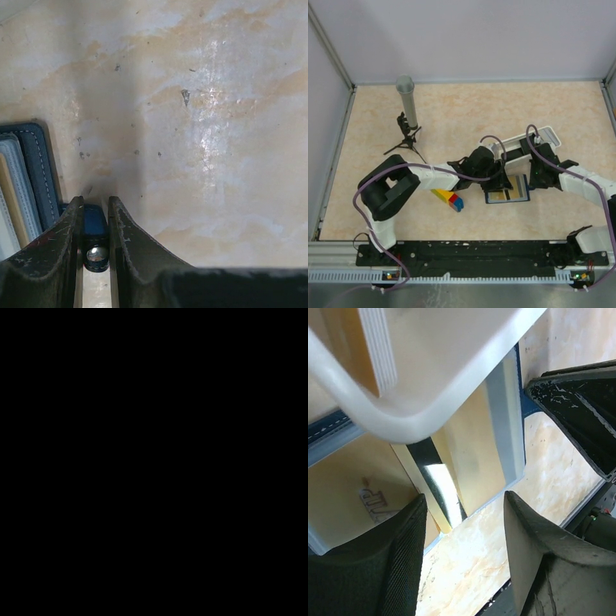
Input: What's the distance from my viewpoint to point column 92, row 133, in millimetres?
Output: 137 millimetres.
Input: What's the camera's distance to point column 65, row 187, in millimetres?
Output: 145 millimetres.
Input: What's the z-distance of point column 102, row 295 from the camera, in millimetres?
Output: 170 millimetres.
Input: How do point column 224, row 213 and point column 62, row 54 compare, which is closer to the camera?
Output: Point column 62, row 54.
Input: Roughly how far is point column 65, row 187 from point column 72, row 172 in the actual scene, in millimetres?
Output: 9 millimetres.
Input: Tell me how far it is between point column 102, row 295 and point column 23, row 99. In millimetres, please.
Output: 115 millimetres.
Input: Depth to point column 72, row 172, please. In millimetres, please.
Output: 143 millimetres.
